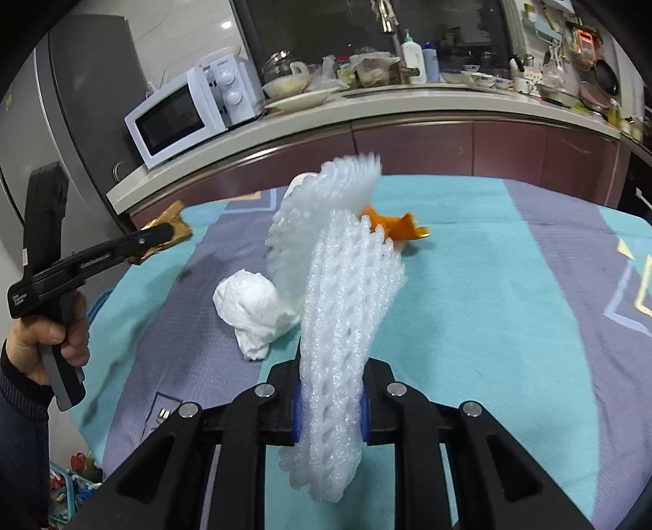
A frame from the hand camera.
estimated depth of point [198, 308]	23.6 cm
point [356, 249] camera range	12.0 cm
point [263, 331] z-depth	17.1 cm
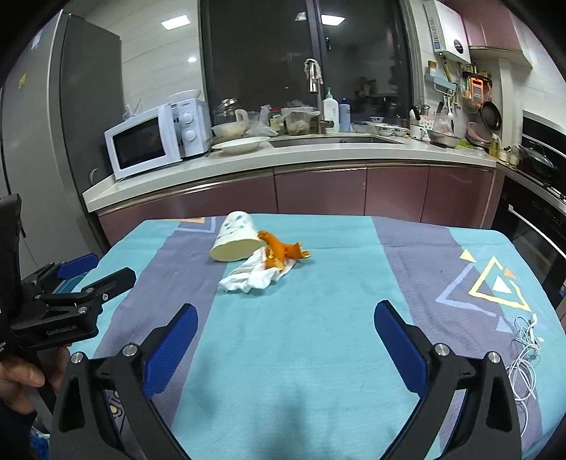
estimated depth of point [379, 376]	16.9 cm
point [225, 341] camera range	22.3 cm
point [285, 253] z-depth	32.6 cm
